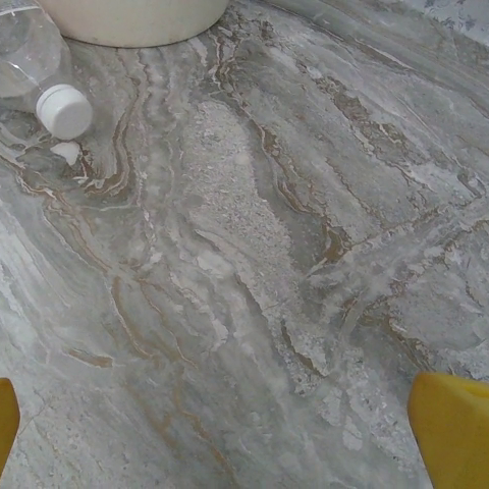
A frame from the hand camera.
Judging by the camera image, is 'the gripper is not to the left of the bottle at (8, 43)' true or false?
Answer: true
Would turning the camera to the left make the white cap at (64, 111) drift toward the edge of the frame?
Answer: no
